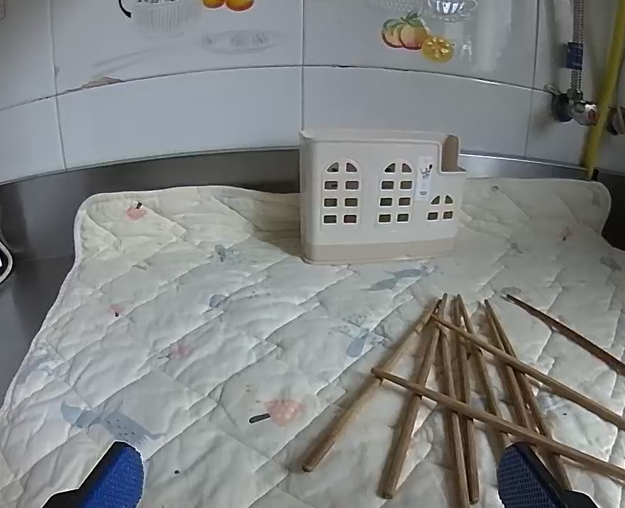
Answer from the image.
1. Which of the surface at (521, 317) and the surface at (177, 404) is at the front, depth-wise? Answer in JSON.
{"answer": "surface at (177, 404)"}
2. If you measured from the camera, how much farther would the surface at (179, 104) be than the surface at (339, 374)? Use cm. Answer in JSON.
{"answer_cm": 20.5}
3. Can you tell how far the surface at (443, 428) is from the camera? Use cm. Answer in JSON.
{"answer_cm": 26.8}
